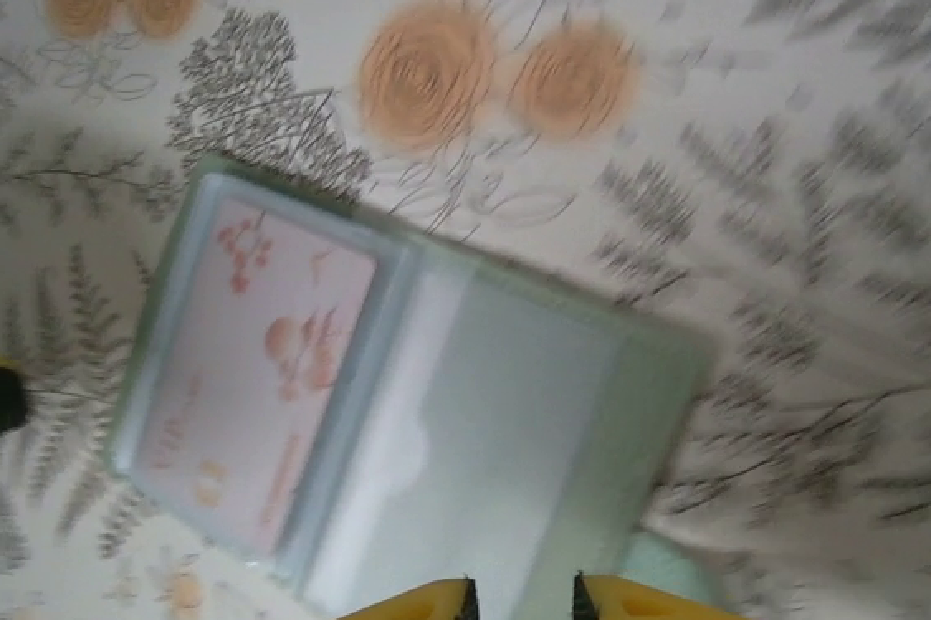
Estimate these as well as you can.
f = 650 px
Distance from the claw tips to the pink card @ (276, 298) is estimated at 11.4 cm.
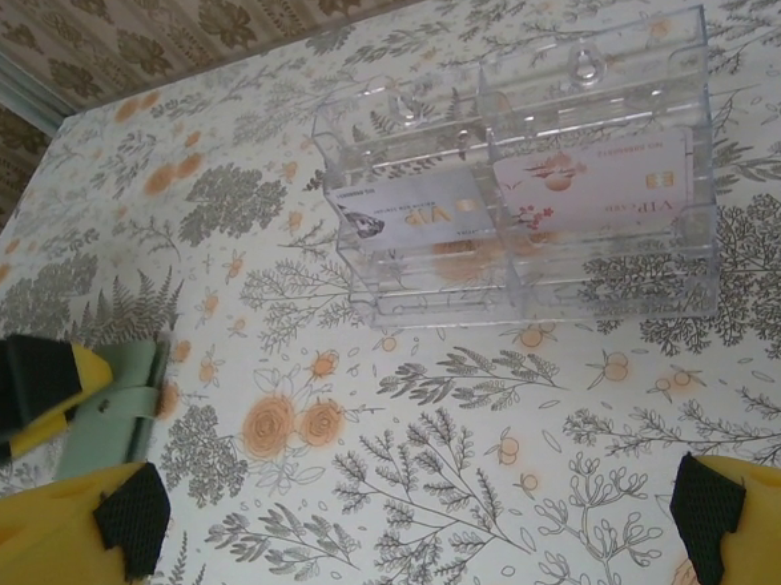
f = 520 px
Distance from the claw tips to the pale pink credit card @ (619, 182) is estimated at 20.4 cm.
